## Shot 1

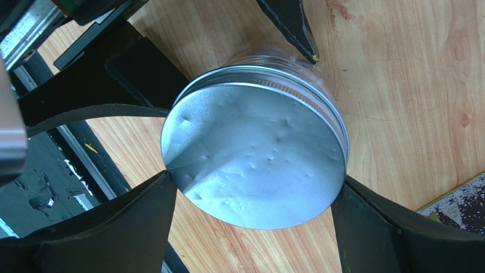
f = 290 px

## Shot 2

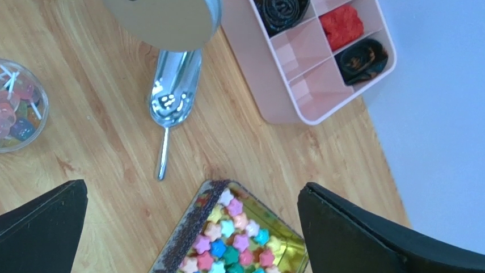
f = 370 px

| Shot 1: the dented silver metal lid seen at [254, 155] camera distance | 12 centimetres |
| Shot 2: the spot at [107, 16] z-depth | 42 centimetres |
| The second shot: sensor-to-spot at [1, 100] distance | 31 centimetres |
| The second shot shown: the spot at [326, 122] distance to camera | 63 centimetres |
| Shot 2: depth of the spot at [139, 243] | 42 centimetres |
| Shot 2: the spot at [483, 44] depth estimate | 52 centimetres |
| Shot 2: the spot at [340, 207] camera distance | 11 centimetres |
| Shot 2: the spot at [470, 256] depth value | 8 centimetres |
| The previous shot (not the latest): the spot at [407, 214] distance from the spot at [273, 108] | 6 centimetres |
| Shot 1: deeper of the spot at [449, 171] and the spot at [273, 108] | the spot at [449, 171] |
